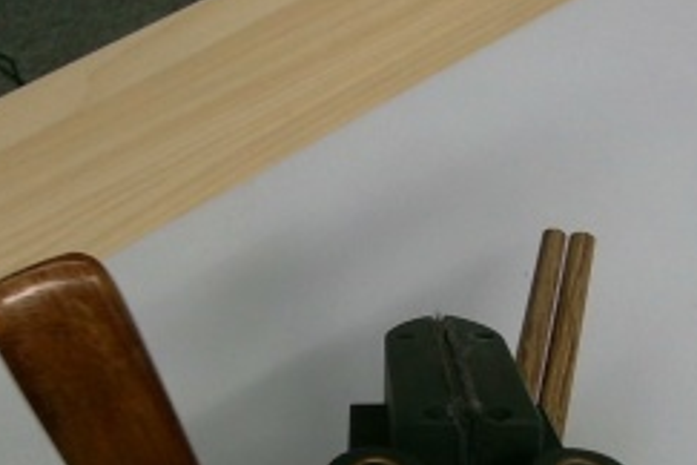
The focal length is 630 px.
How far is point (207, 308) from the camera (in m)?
0.175
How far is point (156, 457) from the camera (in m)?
0.083
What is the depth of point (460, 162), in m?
0.189
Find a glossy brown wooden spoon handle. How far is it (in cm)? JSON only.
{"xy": [61, 325], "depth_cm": 7.6}
